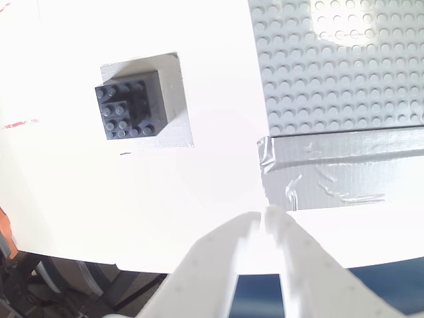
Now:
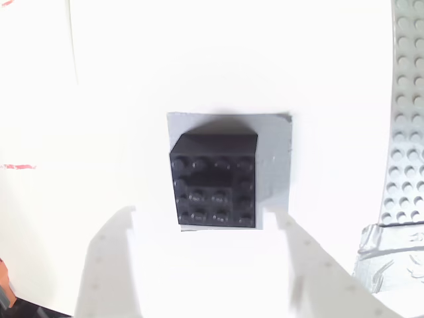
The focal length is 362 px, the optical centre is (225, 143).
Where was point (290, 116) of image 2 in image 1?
[176, 54]
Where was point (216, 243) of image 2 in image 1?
[146, 163]
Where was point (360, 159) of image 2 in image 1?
[235, 78]
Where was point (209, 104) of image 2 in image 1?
[125, 54]
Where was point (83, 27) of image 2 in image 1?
[48, 19]
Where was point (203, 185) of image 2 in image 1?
[111, 102]
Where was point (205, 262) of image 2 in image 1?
[143, 182]
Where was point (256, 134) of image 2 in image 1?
[156, 70]
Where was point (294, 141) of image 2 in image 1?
[182, 71]
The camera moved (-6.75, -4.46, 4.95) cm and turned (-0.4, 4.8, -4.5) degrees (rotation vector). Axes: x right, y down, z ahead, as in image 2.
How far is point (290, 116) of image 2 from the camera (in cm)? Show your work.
In image 1: (176, 54)
Lens distortion: small
With the camera's turn undone = (176, 54) rotated by (0.4, -4.8, 4.5) degrees = (152, 45)
Shift in x = 152 - 290 = -138 px
Pixels from centre = 152 - 225 = -73 px
Depth = (focal length * move right - pixels from centre * move ahead) / shift = (362 * (-6.75) - (-73) * 4.95) / (-138) = (-2443.5 - (-361.35)) / (-138) = -2082.15 / (-138) = 15.1 cm
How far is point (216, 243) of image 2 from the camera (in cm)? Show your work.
In image 1: (146, 163)
Lens distortion: small
With the camera's turn undone = (146, 163) rotated by (0.4, -4.8, 4.5) degrees = (112, 153)
Shift in x = 112 - 216 = -104 px
Pixels from centre = 112 - 225 = -113 px
Depth = (focal length * move right - pixels from centre * move ahead) / shift = (362 * (-6.75) - (-113) * 4.95) / (-104) = (-2443.5 - (-559.35)) / (-104) = -1884.15 / (-104) = 18.1 cm
